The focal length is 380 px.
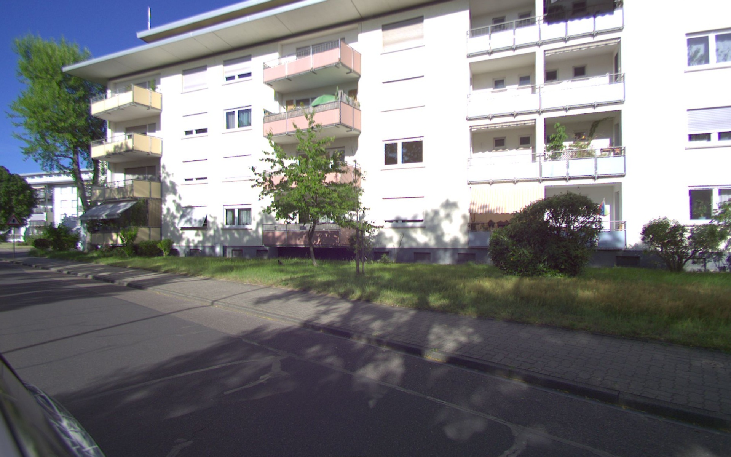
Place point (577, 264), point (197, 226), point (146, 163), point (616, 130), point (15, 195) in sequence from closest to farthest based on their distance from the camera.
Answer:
point (577, 264) → point (616, 130) → point (197, 226) → point (146, 163) → point (15, 195)

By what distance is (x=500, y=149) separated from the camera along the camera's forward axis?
58.5ft

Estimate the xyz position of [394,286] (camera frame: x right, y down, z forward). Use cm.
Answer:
(84, 139, 918)

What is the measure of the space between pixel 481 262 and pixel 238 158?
14.4m

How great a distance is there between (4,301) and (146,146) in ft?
54.3

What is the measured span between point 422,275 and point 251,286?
194 inches

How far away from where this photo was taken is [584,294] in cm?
674

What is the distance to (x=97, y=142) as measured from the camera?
86.1 ft

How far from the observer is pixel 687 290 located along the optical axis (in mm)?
7174

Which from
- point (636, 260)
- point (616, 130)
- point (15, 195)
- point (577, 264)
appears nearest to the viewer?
point (577, 264)

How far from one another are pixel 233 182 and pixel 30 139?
14578mm

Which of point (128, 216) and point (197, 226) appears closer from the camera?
point (197, 226)

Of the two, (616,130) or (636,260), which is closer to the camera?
(636,260)

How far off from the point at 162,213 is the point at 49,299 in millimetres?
15881

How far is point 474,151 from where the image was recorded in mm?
18124

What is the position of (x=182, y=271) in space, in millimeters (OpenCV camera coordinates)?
(-6802, 1643, 14575)

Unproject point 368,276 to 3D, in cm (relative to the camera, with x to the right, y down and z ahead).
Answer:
(27, 141, 1126)

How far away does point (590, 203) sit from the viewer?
10.7 metres

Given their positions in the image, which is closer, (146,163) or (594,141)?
(594,141)

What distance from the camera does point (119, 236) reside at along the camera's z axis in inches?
850

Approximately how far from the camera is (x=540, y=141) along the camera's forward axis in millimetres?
15673

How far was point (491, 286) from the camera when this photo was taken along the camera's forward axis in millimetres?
7990

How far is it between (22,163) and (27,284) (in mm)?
18345
